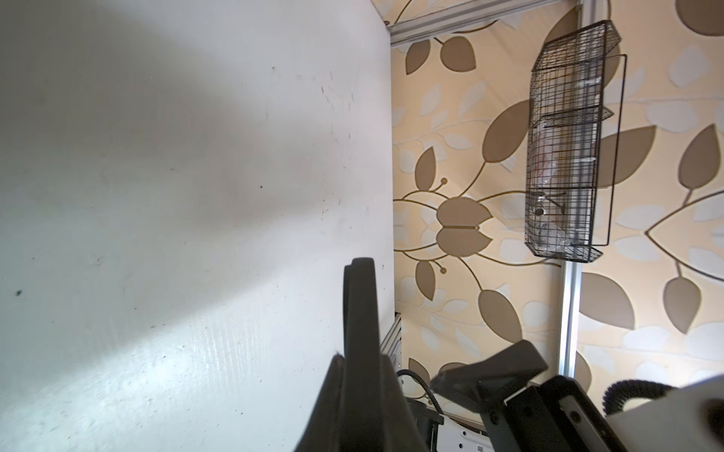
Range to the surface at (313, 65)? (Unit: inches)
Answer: It's 13.4 inches away.
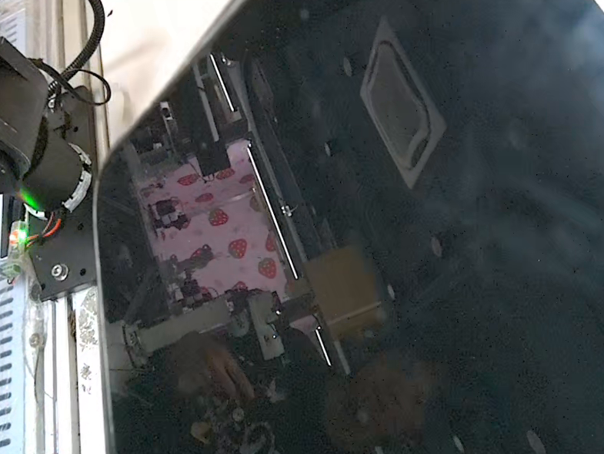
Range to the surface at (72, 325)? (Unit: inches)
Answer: It's 16.0 inches away.
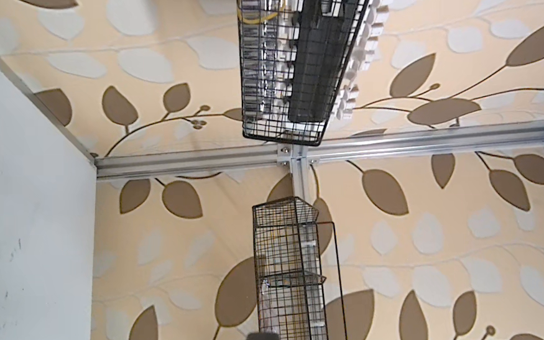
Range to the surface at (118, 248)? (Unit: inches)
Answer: It's 32.6 inches away.
